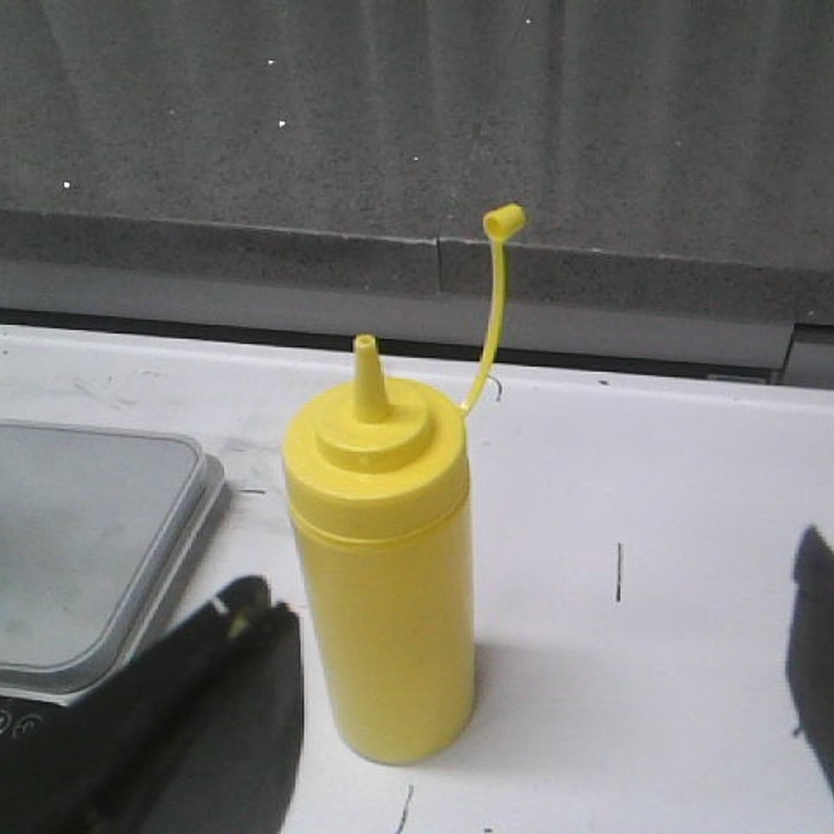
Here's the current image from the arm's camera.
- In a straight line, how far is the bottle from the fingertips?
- Approximately 15.5 cm.
